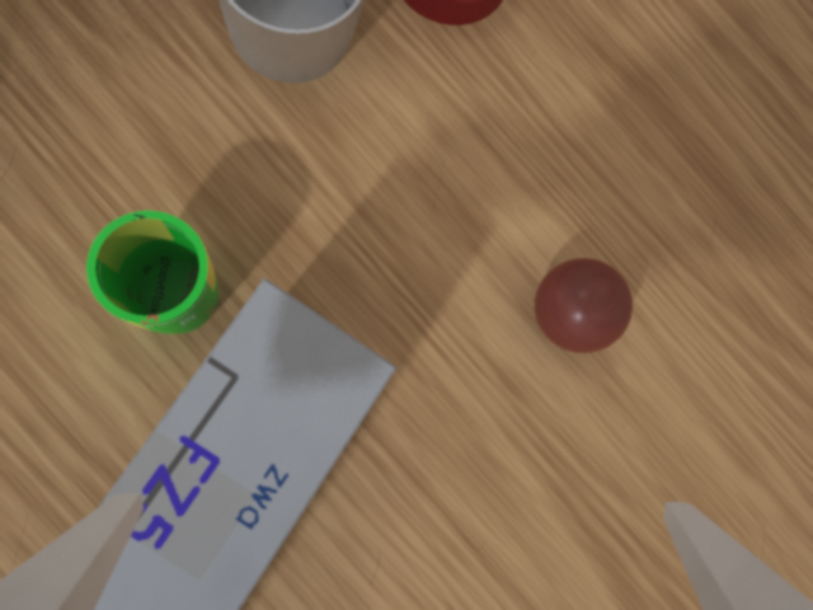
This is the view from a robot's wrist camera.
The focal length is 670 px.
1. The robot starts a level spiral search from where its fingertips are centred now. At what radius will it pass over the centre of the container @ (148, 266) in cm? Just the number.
9
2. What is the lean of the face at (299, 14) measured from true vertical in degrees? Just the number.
90
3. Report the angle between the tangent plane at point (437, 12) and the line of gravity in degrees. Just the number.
0
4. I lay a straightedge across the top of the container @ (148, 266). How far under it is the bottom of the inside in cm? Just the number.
6
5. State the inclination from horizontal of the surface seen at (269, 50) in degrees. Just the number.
87
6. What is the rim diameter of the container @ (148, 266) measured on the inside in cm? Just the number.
3
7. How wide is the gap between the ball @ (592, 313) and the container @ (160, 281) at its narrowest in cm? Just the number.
13
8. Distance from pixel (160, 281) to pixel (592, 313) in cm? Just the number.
17
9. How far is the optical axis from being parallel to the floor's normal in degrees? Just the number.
13
